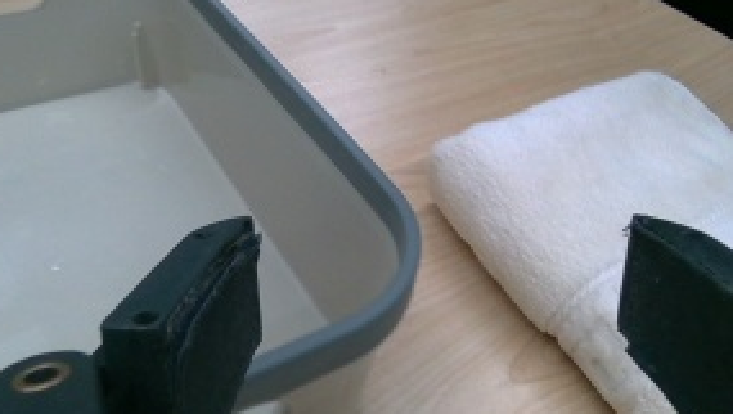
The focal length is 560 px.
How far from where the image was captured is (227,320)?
0.084 m

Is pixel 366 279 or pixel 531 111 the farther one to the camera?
pixel 531 111

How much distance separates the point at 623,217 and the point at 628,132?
0.201ft

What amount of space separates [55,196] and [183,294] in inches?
9.21

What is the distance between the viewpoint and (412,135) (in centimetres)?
33.6

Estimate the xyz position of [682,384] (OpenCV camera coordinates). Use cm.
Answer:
(4.7, 2.6, 8.1)

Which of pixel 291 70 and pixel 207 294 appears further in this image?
pixel 291 70

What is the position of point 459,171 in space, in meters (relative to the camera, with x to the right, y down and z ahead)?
(0.043, -0.016, 0.255)

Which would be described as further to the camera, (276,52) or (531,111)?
(276,52)

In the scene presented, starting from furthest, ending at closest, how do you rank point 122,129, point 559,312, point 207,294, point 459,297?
point 122,129 → point 459,297 → point 559,312 → point 207,294

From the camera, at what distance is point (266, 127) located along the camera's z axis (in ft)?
0.749

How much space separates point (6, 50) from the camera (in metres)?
0.292

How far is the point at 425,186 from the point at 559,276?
102mm

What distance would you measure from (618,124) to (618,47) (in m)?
0.193

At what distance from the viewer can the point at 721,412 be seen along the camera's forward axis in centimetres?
7.3

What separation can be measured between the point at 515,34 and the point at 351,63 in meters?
0.141

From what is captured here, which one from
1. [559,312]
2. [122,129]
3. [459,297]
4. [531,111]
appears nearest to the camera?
[559,312]

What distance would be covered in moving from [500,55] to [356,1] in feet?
0.407

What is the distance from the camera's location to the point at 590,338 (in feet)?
0.699

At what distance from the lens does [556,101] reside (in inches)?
11.31

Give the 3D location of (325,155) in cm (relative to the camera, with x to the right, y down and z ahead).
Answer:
(-1.4, -1.8, 19.3)

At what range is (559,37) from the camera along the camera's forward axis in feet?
1.447

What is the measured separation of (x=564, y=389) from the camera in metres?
0.225
